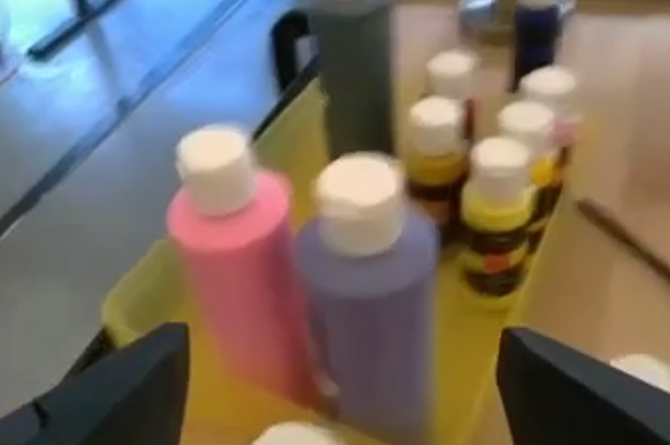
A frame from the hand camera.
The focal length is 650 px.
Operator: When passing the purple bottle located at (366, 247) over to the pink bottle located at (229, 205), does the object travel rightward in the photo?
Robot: No.
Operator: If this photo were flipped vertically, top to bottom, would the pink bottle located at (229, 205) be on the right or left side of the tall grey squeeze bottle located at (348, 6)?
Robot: Left.
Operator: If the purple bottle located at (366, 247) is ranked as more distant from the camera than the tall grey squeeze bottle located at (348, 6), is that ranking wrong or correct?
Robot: Wrong.
